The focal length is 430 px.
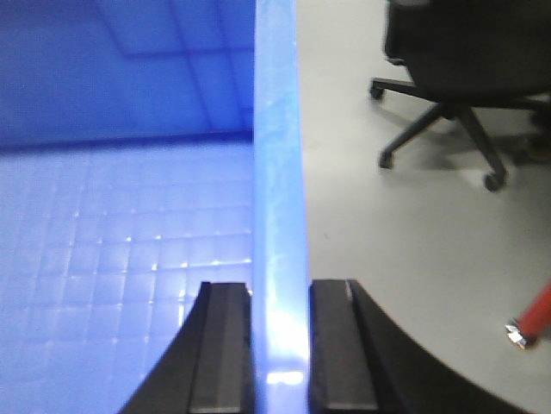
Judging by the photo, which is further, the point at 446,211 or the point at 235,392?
the point at 446,211

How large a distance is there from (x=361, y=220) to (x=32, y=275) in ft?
2.872

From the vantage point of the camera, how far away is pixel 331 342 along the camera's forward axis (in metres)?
0.091

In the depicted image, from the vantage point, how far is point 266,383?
0.100m

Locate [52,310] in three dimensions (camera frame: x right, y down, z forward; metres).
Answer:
(-0.142, 0.074, 0.274)

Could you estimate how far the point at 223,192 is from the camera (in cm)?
31.8

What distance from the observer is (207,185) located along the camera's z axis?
0.315 m

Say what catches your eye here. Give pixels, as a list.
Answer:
- red leg (534, 320)

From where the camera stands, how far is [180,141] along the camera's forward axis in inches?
12.88

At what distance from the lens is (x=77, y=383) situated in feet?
0.821

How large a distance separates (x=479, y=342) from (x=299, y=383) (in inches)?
42.13

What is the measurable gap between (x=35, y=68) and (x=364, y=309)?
0.295 metres

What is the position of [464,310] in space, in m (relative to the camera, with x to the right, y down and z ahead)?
(0.444, 0.272, 1.004)

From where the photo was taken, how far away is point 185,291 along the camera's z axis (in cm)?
28.9

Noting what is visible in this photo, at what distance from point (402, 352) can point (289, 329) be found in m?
0.032

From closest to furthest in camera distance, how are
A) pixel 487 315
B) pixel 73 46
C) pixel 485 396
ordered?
pixel 485 396 → pixel 73 46 → pixel 487 315

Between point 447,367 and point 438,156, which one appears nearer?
point 447,367

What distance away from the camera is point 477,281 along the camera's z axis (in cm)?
102.3
